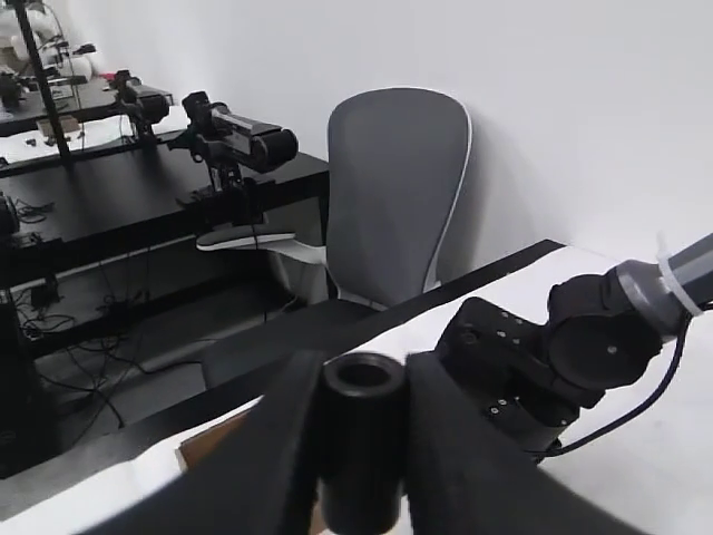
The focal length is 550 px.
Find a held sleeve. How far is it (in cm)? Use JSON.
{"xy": [362, 447], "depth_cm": 10.2}
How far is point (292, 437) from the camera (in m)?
0.082
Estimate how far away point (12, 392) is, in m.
1.490
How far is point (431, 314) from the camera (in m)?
0.826
